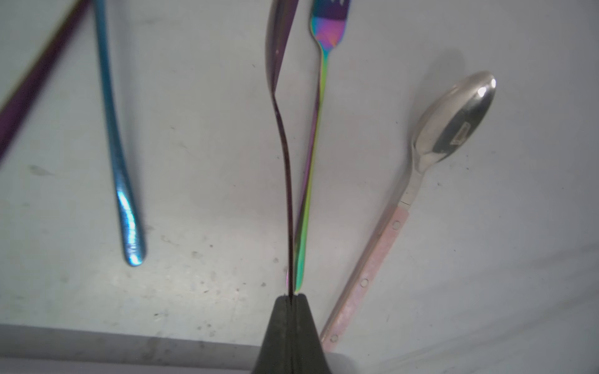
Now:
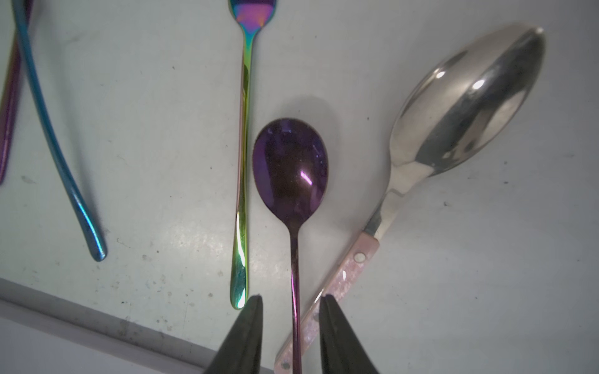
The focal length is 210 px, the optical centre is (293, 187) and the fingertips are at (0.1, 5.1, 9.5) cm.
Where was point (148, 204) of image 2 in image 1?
[207, 195]
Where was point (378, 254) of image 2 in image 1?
[407, 222]
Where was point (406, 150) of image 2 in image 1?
[427, 143]
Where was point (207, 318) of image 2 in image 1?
[257, 311]
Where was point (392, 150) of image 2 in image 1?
[417, 144]
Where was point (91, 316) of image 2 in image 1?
[105, 343]
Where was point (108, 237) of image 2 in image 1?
[150, 236]
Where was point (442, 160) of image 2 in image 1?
[449, 148]
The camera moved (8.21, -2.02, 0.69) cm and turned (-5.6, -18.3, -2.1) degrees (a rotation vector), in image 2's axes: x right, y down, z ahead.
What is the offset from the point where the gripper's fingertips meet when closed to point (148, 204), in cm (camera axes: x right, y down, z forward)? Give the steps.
Same point in image 1: (207, 195)
Lens distortion: small
With the camera's turn undone = (207, 195) rotated by (5.6, 18.3, 2.1) degrees = (279, 173)
Parallax in x = 279 - 148 = 131 px
Pixels from centre = 279 - 293 = -14 px
Depth = (focal length * move right - pixels from centre * move ahead) / parallax = (210 * 8.21 - (-14) * 0.69) / 131 = (1724.1 - (-9.66)) / 131 = 1733.76 / 131 = 13.2 cm
Right of the camera = (x - centre x) * depth / focal length = (148 - 293) * 13.2 / 210 = -9.1 cm
Down from the camera = (y - centre y) * depth / focal length = (204 - 187) * 13.2 / 210 = 1.1 cm
From the fingertips = (right, down, depth) - fingertips = (-9.1, 1.1, 13.2) - (0.1, 5.1, 9.5) = (-9.2, -4.0, 3.7) cm
Between the fingers? no
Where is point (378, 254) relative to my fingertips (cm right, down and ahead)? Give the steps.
Same point in image 1: (407, 222)
Lens distortion: small
With the camera's turn undone = (407, 222) rotated by (5.6, 18.3, 2.1) degrees = (512, 214)
Parallax in x = 512 - 378 = 134 px
Pixels from centre = 512 - 293 = 219 px
Depth = (focal length * move right - pixels from centre * move ahead) / parallax = (210 * 8.21 - 219 * 0.69) / 134 = (1724.1 - 151.11) / 134 = 1572.99 / 134 = 11.7 cm
Right of the camera: about 4.7 cm
Down from the camera: about 3.5 cm
From the fingertips = (right, down, depth) - fingertips = (4.7, 3.5, 11.7) - (0.1, 5.1, 9.5) = (4.6, -1.6, 2.2) cm
Between the fingers? no
